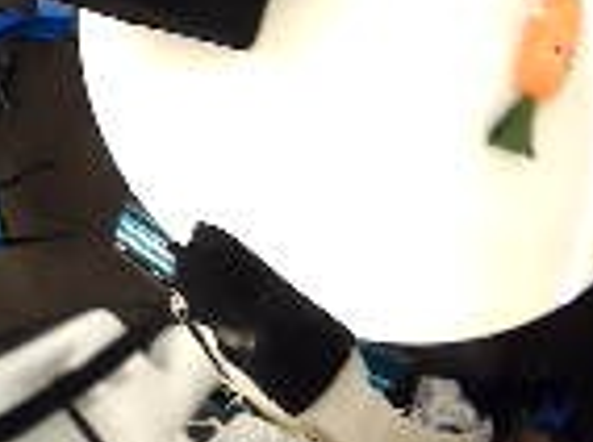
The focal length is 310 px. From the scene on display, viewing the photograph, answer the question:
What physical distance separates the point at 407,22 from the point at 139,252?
2.020ft

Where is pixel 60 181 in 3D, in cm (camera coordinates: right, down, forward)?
(-156.4, -19.6, 171.8)

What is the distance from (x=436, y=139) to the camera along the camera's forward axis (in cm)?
36.4

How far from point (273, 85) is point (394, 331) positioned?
1.198ft

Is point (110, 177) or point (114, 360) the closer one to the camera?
point (114, 360)

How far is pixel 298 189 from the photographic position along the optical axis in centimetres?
42.2

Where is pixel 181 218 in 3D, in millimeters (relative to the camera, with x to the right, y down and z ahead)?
(-177, 2, 481)

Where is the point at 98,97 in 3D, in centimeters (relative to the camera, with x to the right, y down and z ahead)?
(-35.7, -21.8, 46.5)

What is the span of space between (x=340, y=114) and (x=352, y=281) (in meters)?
0.213

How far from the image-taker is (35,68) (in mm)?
1553

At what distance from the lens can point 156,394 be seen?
31.8 centimetres

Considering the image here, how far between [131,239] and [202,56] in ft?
1.364

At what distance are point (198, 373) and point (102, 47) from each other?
558 millimetres

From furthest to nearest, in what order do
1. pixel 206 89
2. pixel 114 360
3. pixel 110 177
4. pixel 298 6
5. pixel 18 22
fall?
1. pixel 110 177
2. pixel 18 22
3. pixel 206 89
4. pixel 298 6
5. pixel 114 360

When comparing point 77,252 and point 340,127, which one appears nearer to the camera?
point 340,127

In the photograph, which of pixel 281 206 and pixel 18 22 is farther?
pixel 18 22

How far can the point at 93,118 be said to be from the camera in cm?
152.7

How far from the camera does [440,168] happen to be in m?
0.372

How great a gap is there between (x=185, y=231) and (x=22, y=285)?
9.286 ft

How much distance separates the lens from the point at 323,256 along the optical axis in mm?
438

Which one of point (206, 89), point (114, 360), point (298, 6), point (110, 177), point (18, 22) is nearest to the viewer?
point (114, 360)

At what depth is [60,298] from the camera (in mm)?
2011

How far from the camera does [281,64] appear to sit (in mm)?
381
